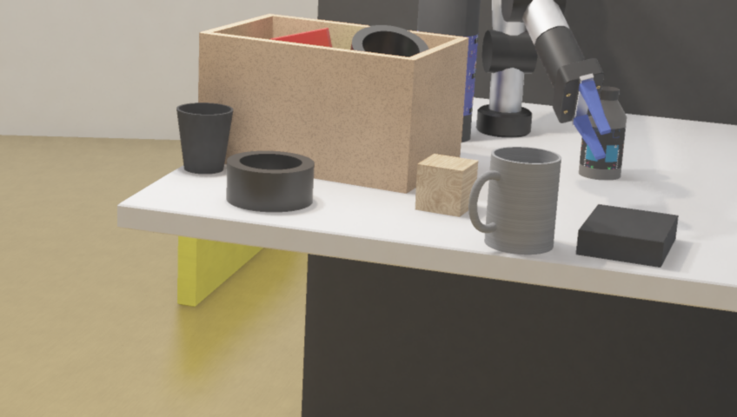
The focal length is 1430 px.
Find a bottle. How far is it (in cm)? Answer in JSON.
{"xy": [607, 141], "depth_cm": 188.5}
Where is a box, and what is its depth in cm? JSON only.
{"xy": [627, 235], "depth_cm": 156.3}
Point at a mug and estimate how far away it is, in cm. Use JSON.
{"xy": [519, 200], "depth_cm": 155.9}
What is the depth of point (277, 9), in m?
4.518
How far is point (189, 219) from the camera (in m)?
1.663
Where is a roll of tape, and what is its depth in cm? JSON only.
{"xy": [268, 185], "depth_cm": 167.2}
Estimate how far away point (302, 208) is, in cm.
170.0
